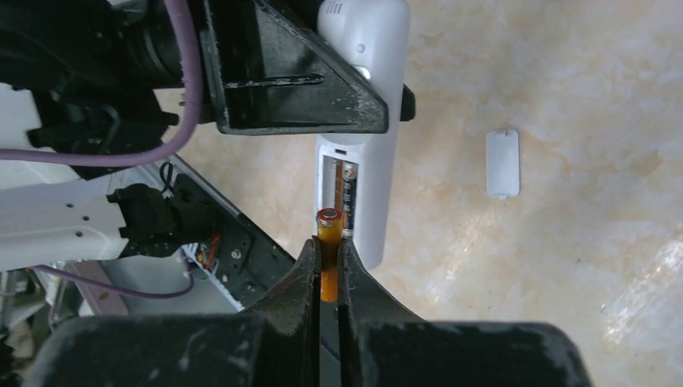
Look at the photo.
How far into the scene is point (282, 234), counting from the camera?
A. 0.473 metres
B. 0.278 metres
A
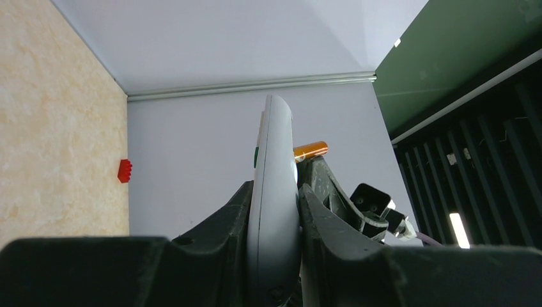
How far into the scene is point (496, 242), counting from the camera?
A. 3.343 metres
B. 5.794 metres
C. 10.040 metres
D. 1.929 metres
D
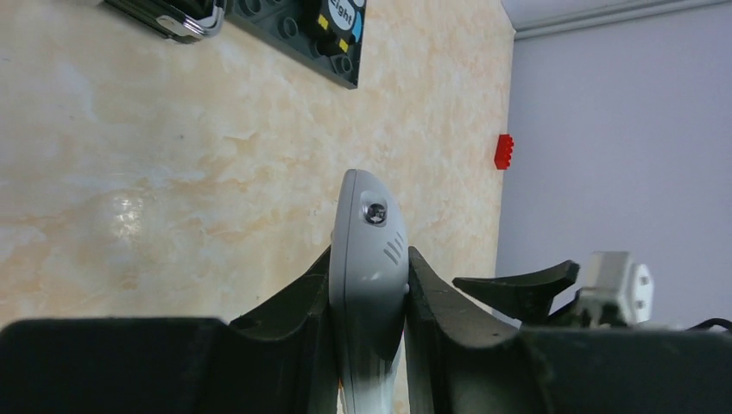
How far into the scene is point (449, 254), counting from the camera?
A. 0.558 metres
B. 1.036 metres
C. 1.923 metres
A
